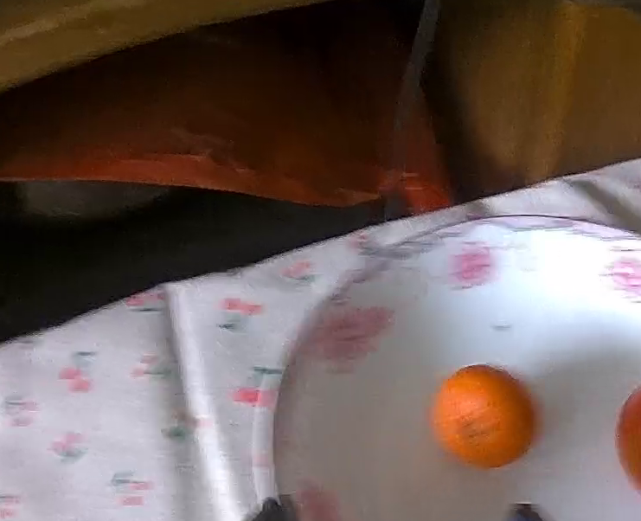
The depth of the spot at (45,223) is 13.7 inches.
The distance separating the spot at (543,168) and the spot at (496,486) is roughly 7.3 inches.
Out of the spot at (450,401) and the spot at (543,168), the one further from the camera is the spot at (543,168).
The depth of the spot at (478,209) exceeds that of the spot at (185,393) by 2.3 inches.
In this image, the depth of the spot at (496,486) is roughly 7.4 inches.
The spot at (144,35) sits 8.4 inches from the camera.
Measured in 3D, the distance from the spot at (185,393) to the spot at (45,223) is 6.8 inches.
